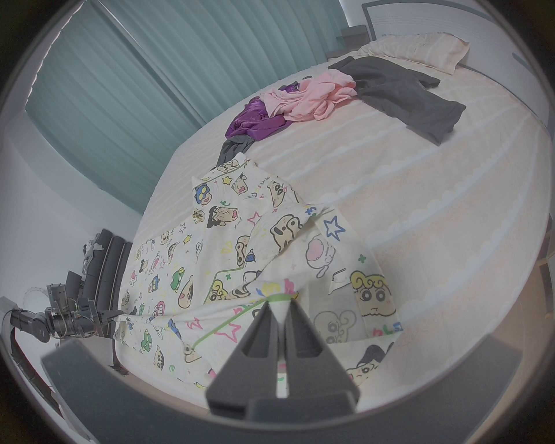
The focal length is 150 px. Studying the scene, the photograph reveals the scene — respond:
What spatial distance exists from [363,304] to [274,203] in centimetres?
16.5

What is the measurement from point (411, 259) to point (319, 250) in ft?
0.317

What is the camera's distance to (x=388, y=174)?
0.544ft

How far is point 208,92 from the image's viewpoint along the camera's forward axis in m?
0.991

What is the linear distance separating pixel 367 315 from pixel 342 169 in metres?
0.186

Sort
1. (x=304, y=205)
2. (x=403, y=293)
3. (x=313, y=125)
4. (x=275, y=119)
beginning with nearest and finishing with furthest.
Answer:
(x=403, y=293), (x=304, y=205), (x=313, y=125), (x=275, y=119)

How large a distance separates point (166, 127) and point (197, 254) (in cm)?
162.7

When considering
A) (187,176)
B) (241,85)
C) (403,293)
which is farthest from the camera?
(241,85)

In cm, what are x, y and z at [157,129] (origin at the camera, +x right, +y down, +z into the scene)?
(-118.4, -92.2, 109.1)

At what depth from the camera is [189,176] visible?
486mm

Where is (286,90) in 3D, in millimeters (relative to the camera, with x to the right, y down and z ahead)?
(32, -433, 391)

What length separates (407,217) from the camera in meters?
0.132

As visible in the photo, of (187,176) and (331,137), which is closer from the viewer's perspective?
(331,137)

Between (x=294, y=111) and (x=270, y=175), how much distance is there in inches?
8.10

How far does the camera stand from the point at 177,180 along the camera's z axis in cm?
55.0

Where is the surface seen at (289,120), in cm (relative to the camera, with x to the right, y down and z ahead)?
(3.1, -25.9, 33.8)

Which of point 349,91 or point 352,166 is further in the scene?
point 349,91

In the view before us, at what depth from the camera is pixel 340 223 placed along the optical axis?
14.5 centimetres

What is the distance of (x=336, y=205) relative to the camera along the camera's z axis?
0.178 m

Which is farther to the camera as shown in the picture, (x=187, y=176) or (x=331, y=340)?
(x=187, y=176)

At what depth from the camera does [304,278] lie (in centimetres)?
14.9

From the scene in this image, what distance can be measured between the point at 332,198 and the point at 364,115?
22.9cm

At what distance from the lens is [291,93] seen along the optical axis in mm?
327
